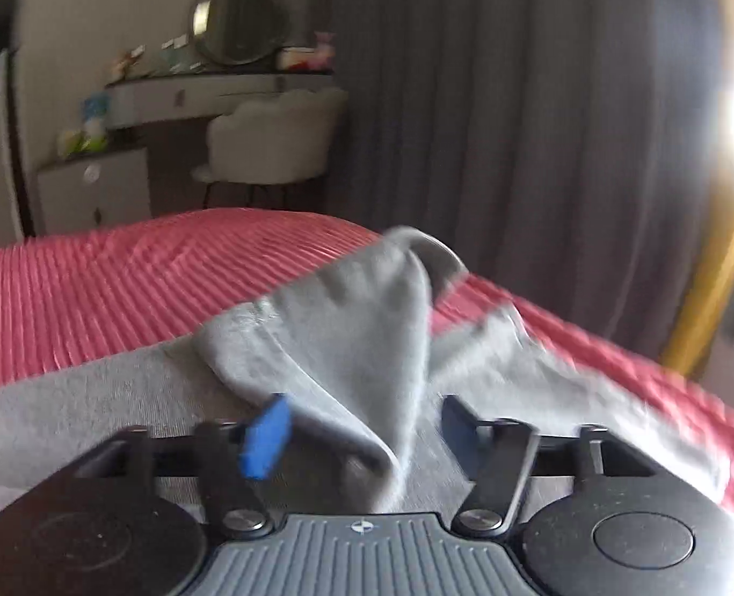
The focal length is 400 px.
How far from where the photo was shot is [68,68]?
1.06 m

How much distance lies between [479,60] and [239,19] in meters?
1.13

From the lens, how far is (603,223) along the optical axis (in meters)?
0.79

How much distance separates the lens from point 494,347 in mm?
253

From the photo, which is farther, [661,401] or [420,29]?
[420,29]

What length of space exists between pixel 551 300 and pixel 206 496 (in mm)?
1030

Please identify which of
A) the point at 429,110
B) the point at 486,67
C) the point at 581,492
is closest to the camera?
the point at 581,492

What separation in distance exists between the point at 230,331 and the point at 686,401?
33.5 centimetres

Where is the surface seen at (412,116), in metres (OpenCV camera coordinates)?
(0.144, -0.579, 1.178)

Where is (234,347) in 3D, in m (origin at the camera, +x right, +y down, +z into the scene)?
(-0.071, 0.026, 0.206)

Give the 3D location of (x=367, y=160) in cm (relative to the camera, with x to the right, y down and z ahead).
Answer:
(0.2, -50.1, 140.3)

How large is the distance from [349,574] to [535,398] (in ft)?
0.62

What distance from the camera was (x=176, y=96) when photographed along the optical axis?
1.13 meters

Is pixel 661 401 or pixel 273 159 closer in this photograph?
pixel 661 401

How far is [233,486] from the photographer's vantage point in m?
0.07

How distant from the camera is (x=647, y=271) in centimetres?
73.3

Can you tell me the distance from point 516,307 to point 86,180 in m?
1.35

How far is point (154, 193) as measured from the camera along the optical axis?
4.262 ft

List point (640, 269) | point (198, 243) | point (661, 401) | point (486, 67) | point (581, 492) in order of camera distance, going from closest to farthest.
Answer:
point (581, 492), point (661, 401), point (198, 243), point (640, 269), point (486, 67)

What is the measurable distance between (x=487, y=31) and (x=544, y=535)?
1150 mm

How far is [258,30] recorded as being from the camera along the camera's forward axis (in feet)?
4.75

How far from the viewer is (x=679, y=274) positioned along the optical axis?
67.4 cm

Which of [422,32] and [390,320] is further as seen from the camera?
[422,32]
